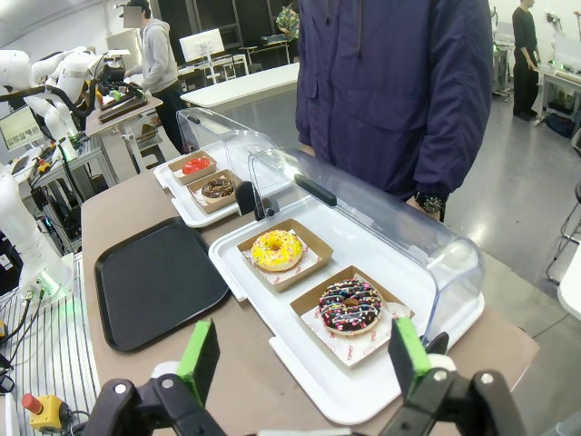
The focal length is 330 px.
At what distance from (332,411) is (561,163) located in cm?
310.5

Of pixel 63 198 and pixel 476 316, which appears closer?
pixel 476 316

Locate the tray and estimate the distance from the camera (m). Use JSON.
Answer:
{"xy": [154, 281], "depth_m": 0.623}

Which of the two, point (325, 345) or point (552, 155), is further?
point (552, 155)

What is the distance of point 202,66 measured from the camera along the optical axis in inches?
152.62

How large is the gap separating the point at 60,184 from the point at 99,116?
75.5 cm

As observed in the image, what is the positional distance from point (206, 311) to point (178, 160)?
0.662 meters

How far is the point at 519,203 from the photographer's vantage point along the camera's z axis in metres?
1.886

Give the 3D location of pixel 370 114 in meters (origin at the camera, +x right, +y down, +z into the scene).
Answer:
(0.157, -0.217, 0.608)

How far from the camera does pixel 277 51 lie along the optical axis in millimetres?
4927

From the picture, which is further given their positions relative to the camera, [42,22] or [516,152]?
[42,22]

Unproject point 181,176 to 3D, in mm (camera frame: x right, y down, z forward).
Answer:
(-340, -149, 968)

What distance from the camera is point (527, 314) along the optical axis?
45.89 inches

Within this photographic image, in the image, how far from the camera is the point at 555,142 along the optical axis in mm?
2505

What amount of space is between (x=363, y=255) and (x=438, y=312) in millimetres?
258

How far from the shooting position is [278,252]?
1.933ft

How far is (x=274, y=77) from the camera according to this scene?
2019 mm

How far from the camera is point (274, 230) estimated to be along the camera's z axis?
652 millimetres
